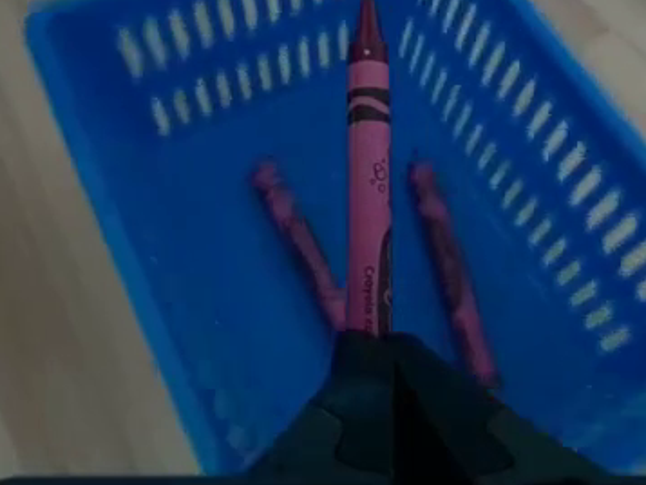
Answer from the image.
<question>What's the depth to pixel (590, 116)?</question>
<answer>Approximately 13.3 cm.</answer>
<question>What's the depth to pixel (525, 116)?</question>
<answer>Approximately 15.4 cm.</answer>
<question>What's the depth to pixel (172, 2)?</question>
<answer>Approximately 15.6 cm.</answer>
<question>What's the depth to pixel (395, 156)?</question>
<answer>Approximately 19.1 cm.</answer>
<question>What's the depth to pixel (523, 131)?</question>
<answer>Approximately 15.7 cm.</answer>
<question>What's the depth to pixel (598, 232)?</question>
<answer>Approximately 14.5 cm.</answer>
